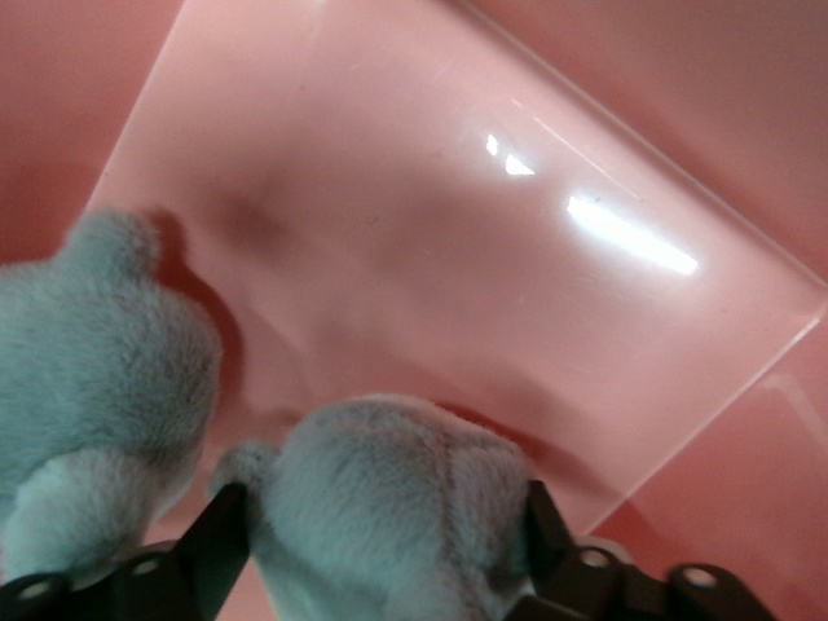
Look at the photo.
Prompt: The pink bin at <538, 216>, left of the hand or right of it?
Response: right

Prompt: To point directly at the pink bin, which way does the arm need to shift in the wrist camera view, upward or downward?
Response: up

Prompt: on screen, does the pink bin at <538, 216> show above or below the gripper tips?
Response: above

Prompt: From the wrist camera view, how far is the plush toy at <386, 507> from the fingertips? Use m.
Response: 0.050 metres

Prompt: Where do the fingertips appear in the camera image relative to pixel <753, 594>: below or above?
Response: above

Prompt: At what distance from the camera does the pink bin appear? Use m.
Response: 0.156 metres

